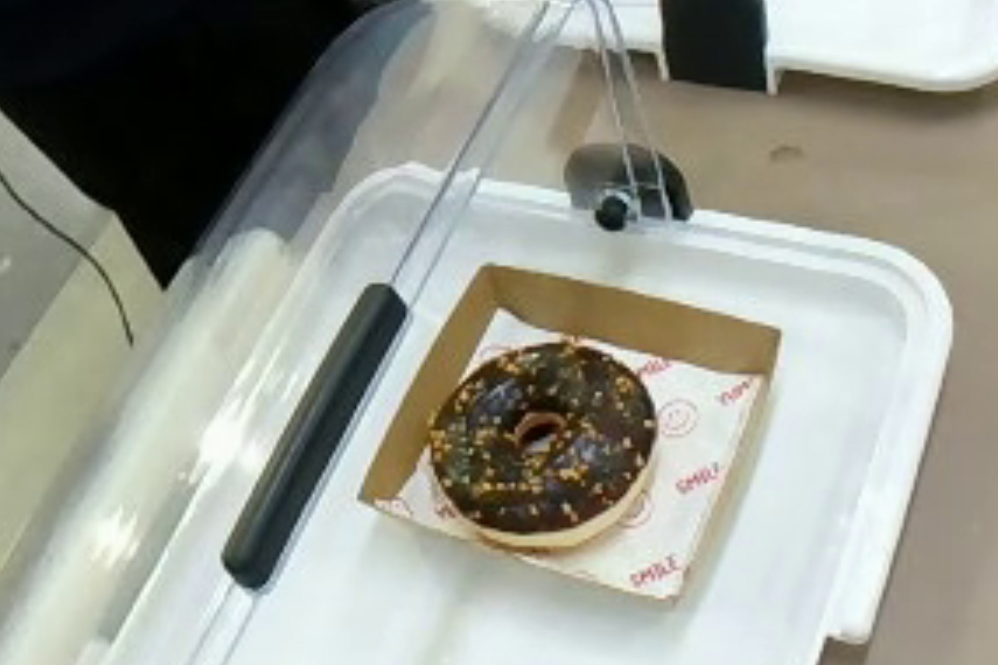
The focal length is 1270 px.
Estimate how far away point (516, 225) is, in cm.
59.5
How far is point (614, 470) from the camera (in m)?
0.50
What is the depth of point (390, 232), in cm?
38.5
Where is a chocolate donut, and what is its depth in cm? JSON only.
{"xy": [541, 446], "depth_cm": 51.2}
